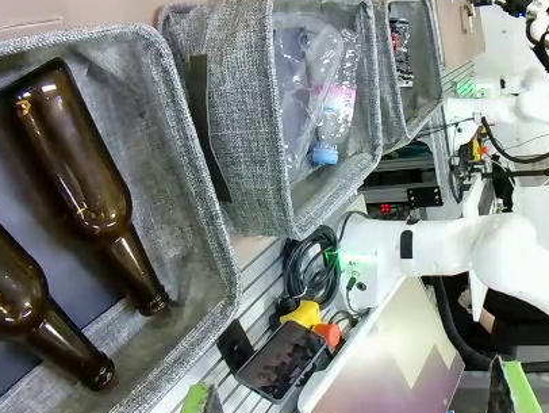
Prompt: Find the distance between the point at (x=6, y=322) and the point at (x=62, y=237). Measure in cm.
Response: 9 centimetres

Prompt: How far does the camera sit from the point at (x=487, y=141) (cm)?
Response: 239 centimetres

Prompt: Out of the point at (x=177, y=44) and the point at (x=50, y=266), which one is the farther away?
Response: the point at (x=177, y=44)

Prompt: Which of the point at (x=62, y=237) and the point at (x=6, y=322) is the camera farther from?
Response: the point at (x=62, y=237)

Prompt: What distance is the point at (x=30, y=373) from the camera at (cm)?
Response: 29 centimetres

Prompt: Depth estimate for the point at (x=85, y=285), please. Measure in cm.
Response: 34 centimetres

